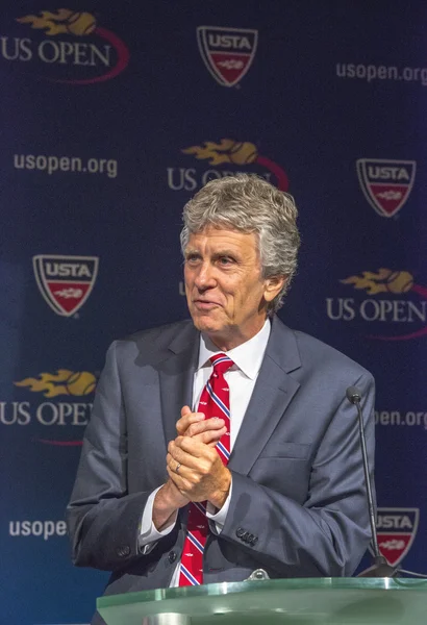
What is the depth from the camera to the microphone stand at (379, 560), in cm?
480.5
